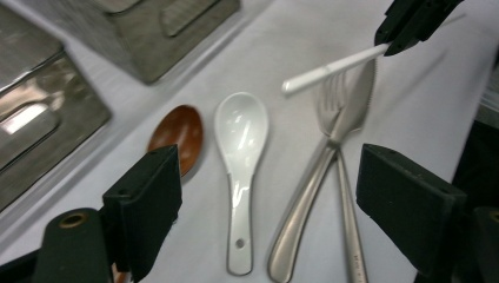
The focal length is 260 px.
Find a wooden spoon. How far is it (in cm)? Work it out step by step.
Location: (179, 130)
Opposite edges: (160, 121), (200, 150)
Span in the image = sqrt((200 - 160)**2 + (150 - 121)**2) = 49 px
Physical span ~ 4.0 cm
Distance from the camera = focal length * physical span / span in the image = 260 * 4.0 / 49 = 21.2 cm
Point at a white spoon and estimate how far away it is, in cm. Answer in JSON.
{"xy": [241, 117], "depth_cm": 20.9}
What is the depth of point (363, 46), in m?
0.272
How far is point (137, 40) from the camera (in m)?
0.194
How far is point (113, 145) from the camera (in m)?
0.210
